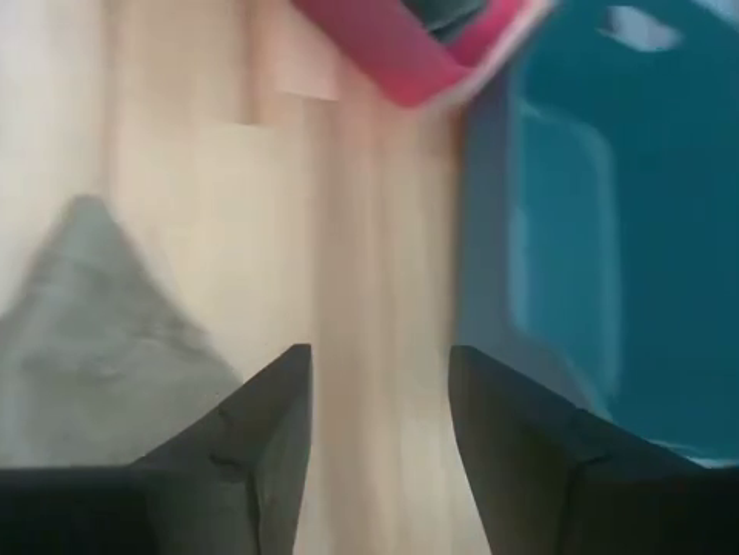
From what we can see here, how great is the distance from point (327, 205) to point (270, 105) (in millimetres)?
71

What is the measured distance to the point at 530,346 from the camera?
0.835 ft

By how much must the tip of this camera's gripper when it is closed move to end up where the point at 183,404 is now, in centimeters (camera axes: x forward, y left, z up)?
(13.3, 9.6, -4.4)

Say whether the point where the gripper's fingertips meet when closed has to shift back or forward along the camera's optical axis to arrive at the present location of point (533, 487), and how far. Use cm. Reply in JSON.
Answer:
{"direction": "back", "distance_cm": 3.8}

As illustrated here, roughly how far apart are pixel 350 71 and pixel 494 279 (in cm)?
17.2

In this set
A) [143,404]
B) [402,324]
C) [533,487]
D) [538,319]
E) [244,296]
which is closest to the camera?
[533,487]

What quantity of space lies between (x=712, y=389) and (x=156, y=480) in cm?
38.7

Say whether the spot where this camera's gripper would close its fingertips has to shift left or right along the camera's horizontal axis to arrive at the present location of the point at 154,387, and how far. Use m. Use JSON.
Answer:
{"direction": "left", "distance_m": 0.109}

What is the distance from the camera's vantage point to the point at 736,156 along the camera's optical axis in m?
0.35

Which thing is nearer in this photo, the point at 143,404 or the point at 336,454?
the point at 143,404

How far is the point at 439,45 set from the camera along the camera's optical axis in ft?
0.99

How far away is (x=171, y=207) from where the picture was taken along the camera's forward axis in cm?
27.0

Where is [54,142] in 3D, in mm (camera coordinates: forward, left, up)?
(249, 164, 70)

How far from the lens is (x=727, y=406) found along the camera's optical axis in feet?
1.06

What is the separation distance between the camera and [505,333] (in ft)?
0.90

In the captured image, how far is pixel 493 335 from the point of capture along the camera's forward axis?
286 mm

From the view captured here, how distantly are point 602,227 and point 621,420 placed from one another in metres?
0.15

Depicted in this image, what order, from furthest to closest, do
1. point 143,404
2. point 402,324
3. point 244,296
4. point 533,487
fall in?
1. point 402,324
2. point 244,296
3. point 143,404
4. point 533,487

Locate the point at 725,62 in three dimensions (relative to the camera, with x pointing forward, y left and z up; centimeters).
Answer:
(35.0, -23.9, 14.5)

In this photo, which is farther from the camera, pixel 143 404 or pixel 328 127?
pixel 328 127

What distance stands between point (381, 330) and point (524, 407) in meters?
0.24

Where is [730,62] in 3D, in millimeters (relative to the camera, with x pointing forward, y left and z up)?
(350, -242, 144)

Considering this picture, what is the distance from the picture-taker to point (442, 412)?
32.5 cm

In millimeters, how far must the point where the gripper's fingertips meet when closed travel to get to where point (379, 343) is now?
205

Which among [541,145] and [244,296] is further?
[541,145]

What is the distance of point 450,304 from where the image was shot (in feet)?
1.12

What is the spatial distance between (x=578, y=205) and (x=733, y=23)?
0.481 ft
